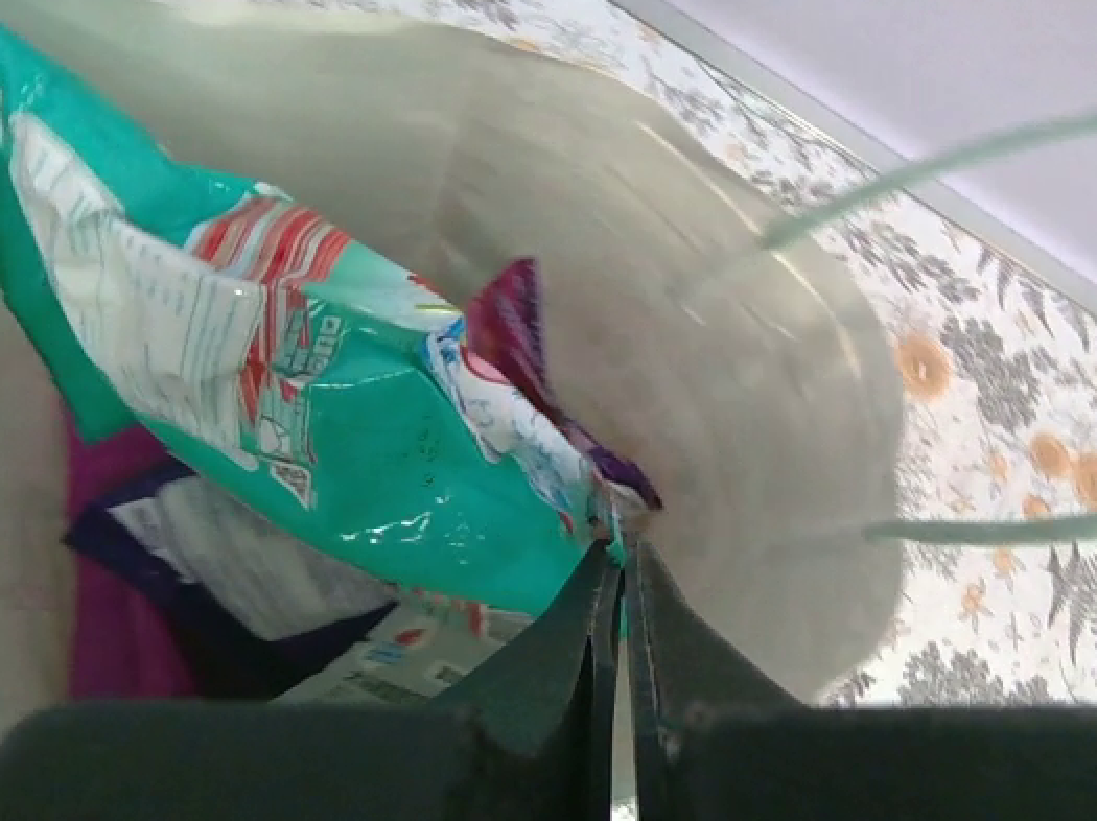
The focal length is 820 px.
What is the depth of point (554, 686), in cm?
8.2
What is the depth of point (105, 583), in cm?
24.5
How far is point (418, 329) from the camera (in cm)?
13.4
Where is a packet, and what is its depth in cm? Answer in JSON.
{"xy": [191, 303], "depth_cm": 13.8}
